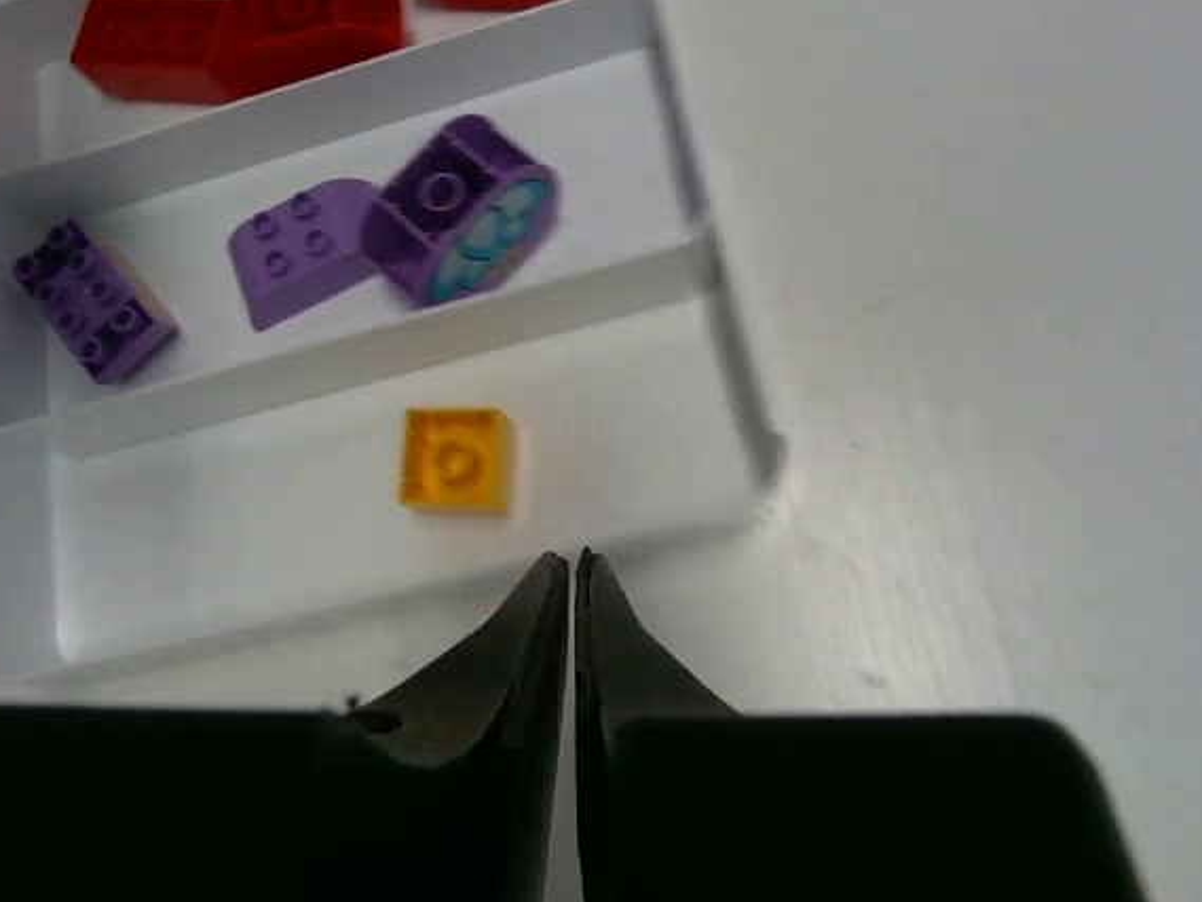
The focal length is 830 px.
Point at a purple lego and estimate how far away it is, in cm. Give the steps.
Position in the image: (94, 301)
Endpoints: (58, 332), (127, 271)
Apparent span = √((127 - 58)² + (332 - 271)²) = 92 px
Real span ≈ 3.3 cm
Distance from the camera = focal length · real span / apparent span = 830 · 3.3 / 92 = 29.8 cm
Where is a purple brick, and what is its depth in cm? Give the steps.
Position in the image: (470, 205)
Endpoints: (395, 283), (527, 152)
Apparent span = √((527 - 395)² + (283 - 152)²) = 186 px
Real span ≈ 6.2 cm
Distance from the camera = focal length · real span / apparent span = 830 · 6.2 / 186 = 27.7 cm
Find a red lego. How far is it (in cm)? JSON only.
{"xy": [155, 47], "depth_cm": 31.7}
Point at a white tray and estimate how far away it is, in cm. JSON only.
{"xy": [208, 501], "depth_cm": 30.0}
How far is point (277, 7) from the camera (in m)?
0.286
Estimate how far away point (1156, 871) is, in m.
0.230
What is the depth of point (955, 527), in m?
0.257
